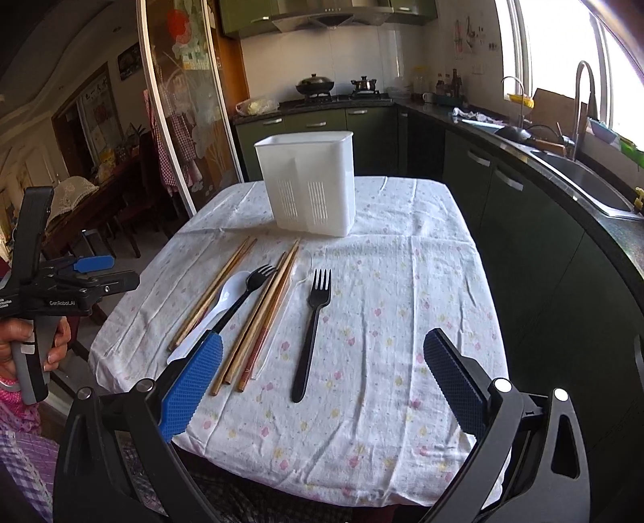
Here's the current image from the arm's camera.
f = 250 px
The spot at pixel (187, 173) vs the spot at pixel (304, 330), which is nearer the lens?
spot at pixel (304, 330)
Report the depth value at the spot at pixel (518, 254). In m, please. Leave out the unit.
0.527
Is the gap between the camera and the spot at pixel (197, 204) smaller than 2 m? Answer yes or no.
Yes.
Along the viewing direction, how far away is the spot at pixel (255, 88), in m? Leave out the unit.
1.890
